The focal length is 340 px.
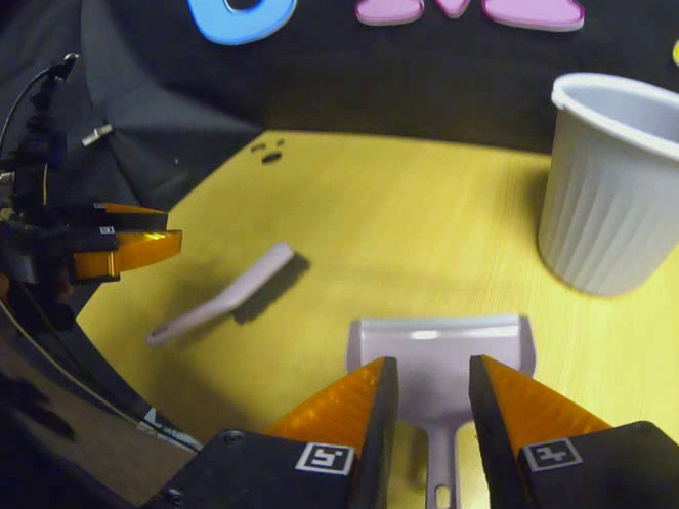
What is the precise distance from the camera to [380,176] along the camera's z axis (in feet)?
2.022

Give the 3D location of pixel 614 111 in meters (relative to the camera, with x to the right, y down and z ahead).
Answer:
(0.349, -0.213, 0.274)

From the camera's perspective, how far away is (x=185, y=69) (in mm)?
701

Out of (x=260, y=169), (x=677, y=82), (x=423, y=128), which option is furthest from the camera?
(x=260, y=169)

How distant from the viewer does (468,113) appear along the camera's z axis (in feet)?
1.738

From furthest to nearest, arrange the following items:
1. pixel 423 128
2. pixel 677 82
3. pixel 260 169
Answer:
pixel 260 169 > pixel 423 128 > pixel 677 82

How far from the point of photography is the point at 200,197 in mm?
739

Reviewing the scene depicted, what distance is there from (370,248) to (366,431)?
0.409 m

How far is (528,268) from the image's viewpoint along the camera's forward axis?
1.278 ft

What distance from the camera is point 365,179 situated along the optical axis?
0.622m

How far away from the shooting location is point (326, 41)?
49.7cm

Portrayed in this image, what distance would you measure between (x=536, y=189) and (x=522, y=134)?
13.6 centimetres

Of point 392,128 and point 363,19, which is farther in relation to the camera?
point 392,128

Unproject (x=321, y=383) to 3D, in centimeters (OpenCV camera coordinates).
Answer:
(-3.0, 17.2, 36.2)

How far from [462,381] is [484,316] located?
0.088 m

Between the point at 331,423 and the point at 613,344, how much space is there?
1.211 ft

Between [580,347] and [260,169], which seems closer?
[580,347]

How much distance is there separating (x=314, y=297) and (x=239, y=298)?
10.6cm

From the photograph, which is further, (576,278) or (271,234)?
(271,234)

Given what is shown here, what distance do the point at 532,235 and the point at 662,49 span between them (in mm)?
411

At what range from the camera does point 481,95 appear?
476mm

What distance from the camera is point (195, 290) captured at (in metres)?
0.528

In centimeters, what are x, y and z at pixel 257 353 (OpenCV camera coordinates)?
(-11.5, 14.8, 41.1)
